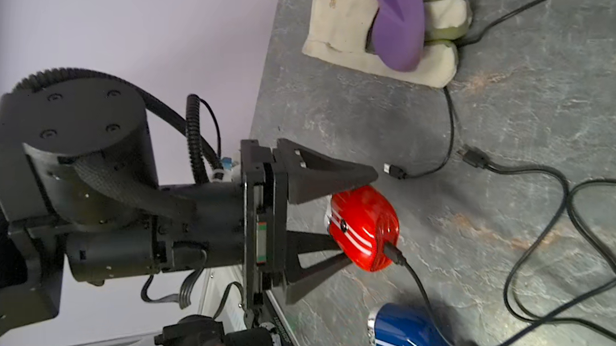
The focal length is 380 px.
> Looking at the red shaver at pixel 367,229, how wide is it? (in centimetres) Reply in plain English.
The red shaver at pixel 367,229 measures 4.5 cm across.
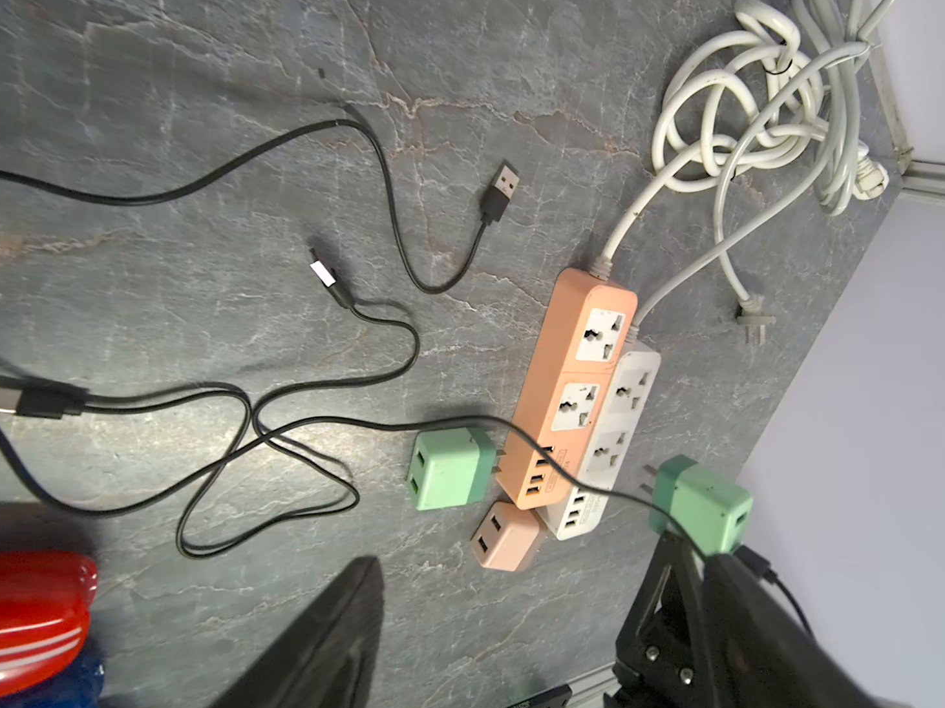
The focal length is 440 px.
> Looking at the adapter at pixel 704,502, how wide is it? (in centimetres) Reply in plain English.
The adapter at pixel 704,502 measures 3.5 cm across.
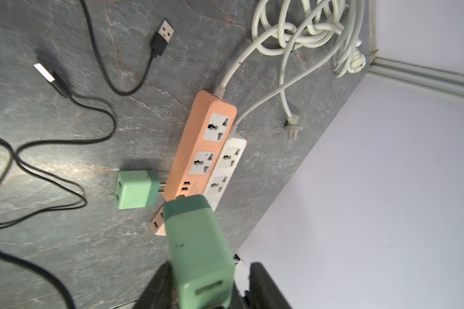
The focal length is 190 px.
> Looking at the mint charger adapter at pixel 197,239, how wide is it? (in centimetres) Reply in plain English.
The mint charger adapter at pixel 197,239 measures 2.5 cm across.
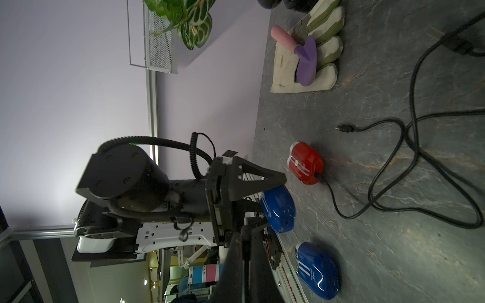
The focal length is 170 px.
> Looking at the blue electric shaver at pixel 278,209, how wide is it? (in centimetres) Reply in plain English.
The blue electric shaver at pixel 278,209 measures 3.8 cm across.
